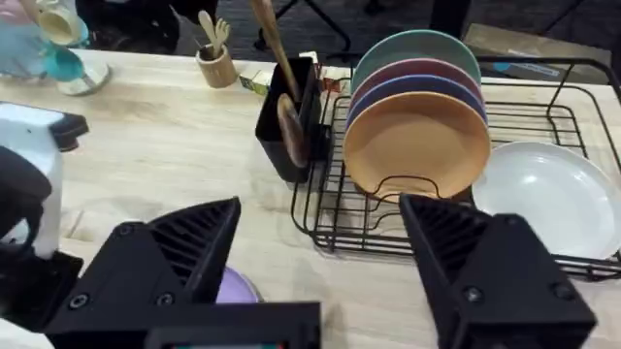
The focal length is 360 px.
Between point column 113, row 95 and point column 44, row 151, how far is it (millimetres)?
435 millimetres
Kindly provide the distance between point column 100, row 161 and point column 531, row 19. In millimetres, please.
2441 millimetres
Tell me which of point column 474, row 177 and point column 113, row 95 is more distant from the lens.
Point column 113, row 95
